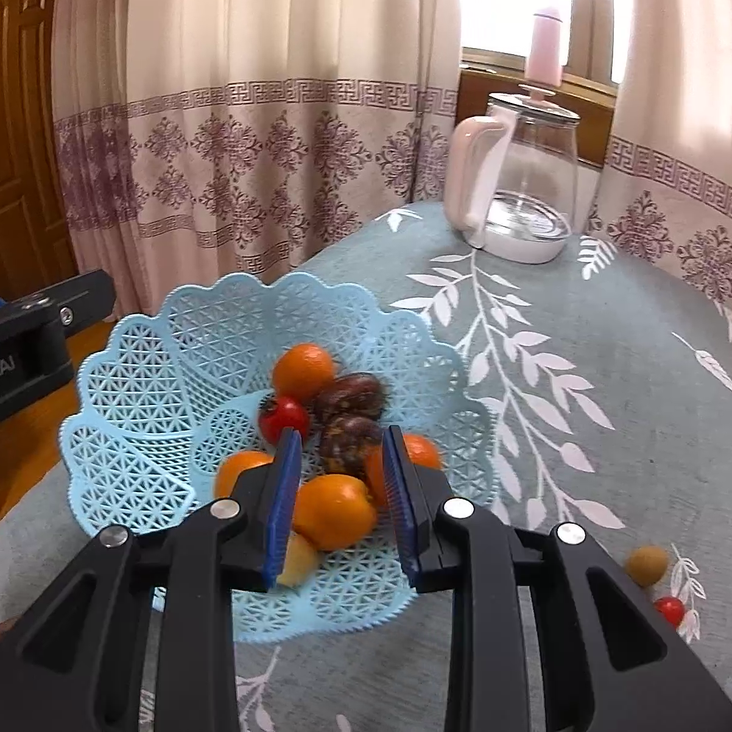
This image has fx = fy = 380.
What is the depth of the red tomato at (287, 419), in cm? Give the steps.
Real size ≈ 2.8 cm
Edges: (258, 421), (309, 418)
Size in pixels = √((309 − 258)² + (421 − 418)²) = 51 px
Depth = focal length × real size / size in pixels = 380 × 2.8 / 51 = 20.9 cm
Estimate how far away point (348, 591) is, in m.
0.135
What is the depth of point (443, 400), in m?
0.210
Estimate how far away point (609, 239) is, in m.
0.462
